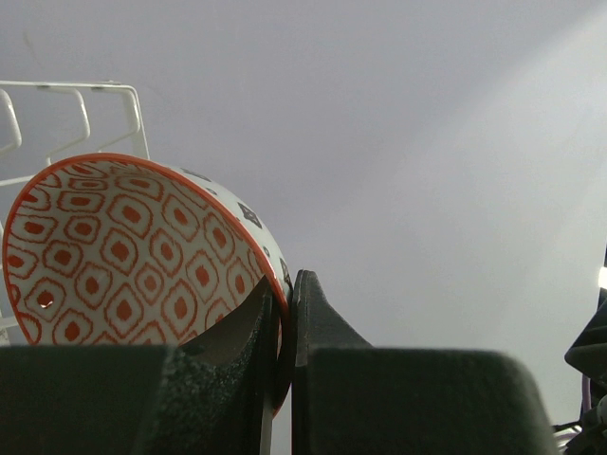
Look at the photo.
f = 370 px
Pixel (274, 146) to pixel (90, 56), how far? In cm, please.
About 24.4 cm
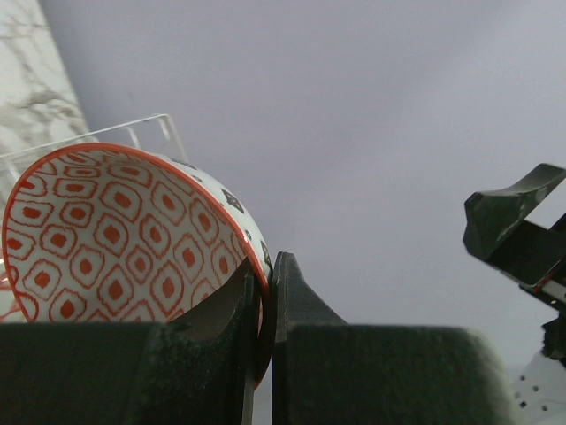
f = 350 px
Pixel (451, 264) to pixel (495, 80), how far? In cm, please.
About 32.7 cm
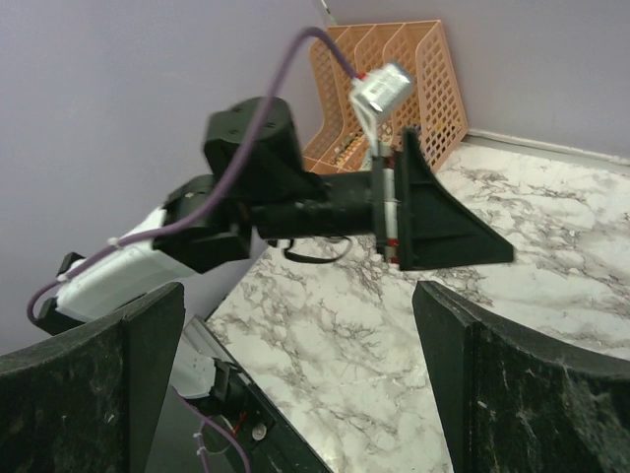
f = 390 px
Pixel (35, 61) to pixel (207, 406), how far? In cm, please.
About 64.3 cm
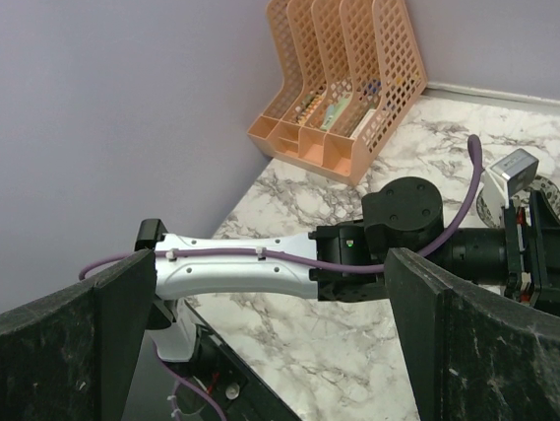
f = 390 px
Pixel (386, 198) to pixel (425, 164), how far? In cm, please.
About 49.4 cm
